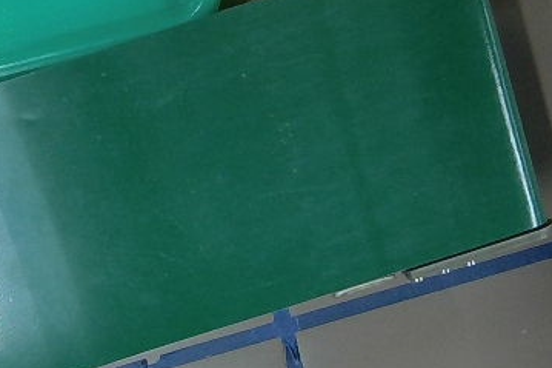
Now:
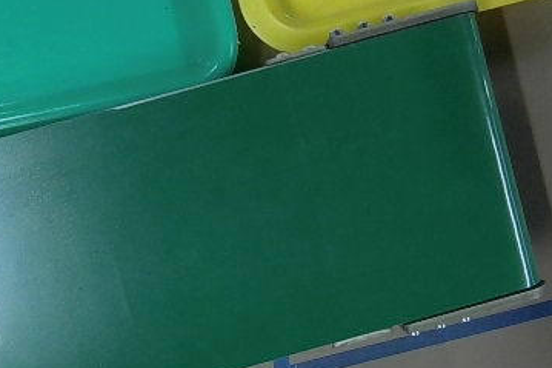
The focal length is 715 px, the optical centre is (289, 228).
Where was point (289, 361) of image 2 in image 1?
[290, 312]
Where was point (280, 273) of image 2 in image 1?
[276, 222]
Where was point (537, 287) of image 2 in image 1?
[544, 227]
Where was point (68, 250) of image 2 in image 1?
[53, 206]
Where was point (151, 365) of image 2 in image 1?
[146, 323]
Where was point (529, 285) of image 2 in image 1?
[536, 225]
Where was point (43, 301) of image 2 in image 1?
[30, 260]
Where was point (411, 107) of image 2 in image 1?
[408, 40]
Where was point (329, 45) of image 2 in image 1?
out of view
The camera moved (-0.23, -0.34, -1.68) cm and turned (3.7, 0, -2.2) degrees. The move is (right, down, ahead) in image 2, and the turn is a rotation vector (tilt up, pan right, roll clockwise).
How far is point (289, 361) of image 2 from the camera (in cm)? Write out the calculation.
In image 1: (290, 312)
Lens distortion: small
Corrected for the turn = (290, 312) rotated by (-3.7, 0, 2.2) degrees = (286, 359)
Shift in x = 286 − 289 = -3 px, too small to triangulate
Depth by eye ≈ 45.2 cm
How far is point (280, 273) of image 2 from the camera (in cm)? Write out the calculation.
In image 1: (276, 222)
Lens distortion: small
Corrected for the turn = (276, 222) rotated by (-3.7, 0, 2.2) degrees = (275, 268)
Shift in x = 275 − 280 = -5 px, too small to triangulate
Depth by eye ≈ 37.4 cm
